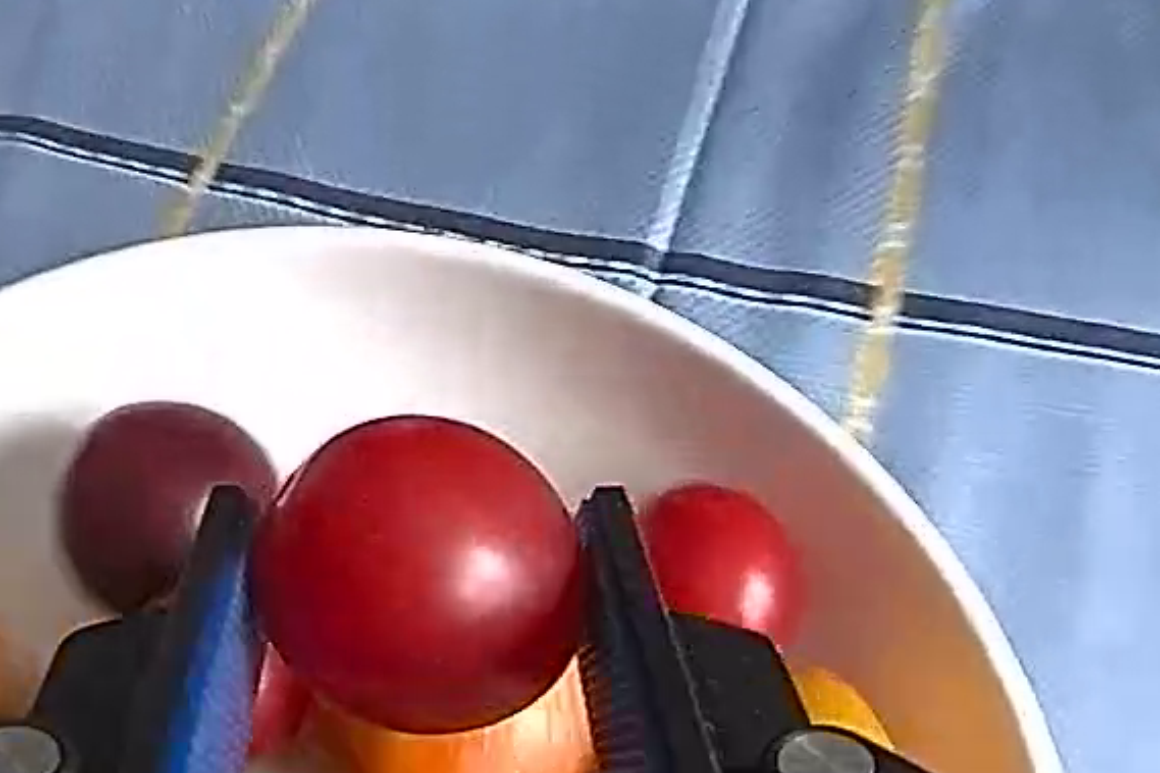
For the plate and the small red tomato near (410, 570), which is farther from the camera?
The plate.

Hey, how wide's the small red tomato near (410, 570)?
~3 centimetres.

